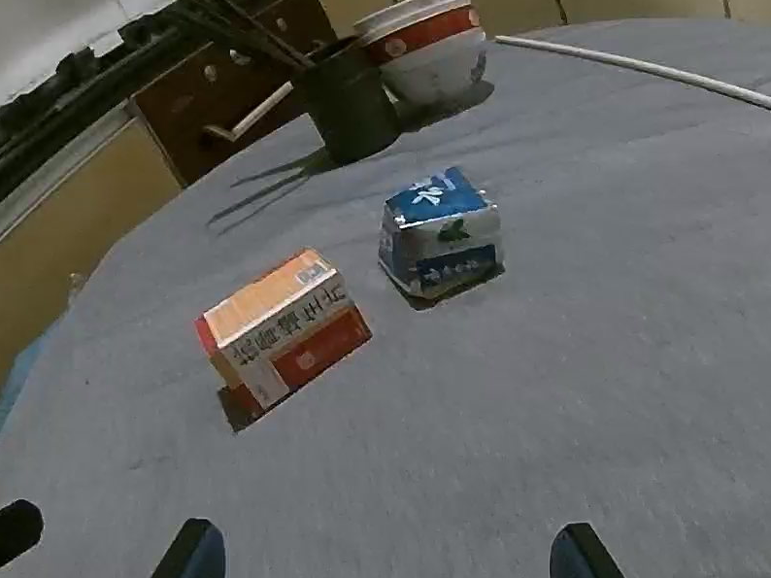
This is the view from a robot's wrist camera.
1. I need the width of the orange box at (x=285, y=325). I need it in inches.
3.2 in
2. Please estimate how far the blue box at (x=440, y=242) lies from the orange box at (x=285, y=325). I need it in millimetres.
93 mm
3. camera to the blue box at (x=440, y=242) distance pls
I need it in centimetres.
31.4 cm
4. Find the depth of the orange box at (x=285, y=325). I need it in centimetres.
30.7 cm
